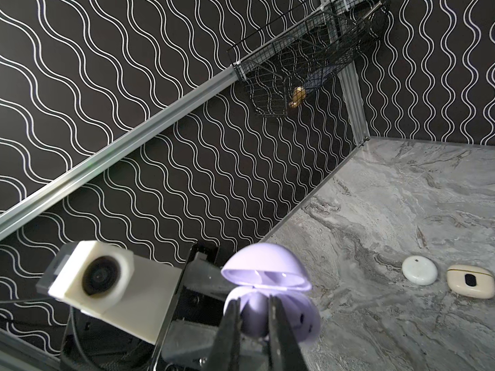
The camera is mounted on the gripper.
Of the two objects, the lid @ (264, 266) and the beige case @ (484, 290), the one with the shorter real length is the lid.
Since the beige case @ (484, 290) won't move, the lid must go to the right in the image to meet it.
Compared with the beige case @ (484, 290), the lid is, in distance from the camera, closer.
